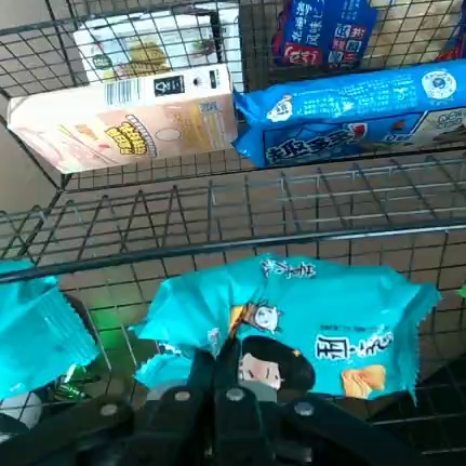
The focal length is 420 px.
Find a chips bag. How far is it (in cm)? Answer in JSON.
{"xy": [322, 328], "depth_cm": 14.8}
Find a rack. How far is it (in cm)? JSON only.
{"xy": [116, 255], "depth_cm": 12.1}
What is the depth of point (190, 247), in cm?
11.8
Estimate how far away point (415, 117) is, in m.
0.289
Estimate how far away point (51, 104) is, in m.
0.281
